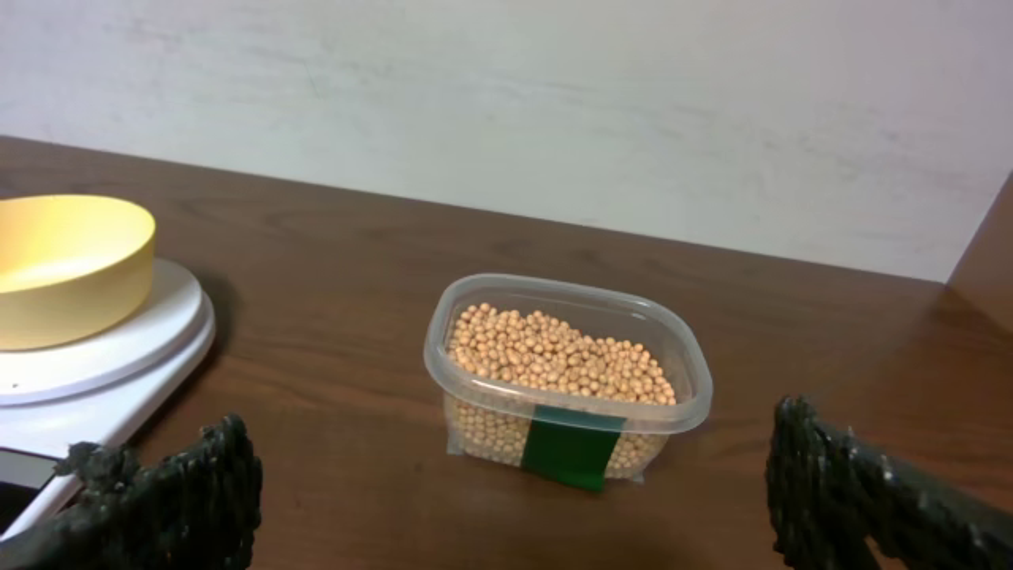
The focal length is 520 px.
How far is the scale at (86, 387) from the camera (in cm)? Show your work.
Actual size ≈ 6.8 cm
Edges: (38, 350), (127, 437)
Size in the image = √((127 - 38)² + (437 - 350)²) = 124 px
Distance = focal length × actual size / size in the image = 520 × 6.8 / 124 = 28.5 cm
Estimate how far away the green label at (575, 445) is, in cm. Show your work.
Actual size ≈ 4.6 cm
Edges: (528, 433), (609, 455)
Size in the image = √((609 - 528)² + (455 - 433)²) = 84 px
Distance = focal length × actual size / size in the image = 520 × 4.6 / 84 = 28.5 cm
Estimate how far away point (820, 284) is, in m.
0.595
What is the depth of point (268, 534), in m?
0.247
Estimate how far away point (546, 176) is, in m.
0.602
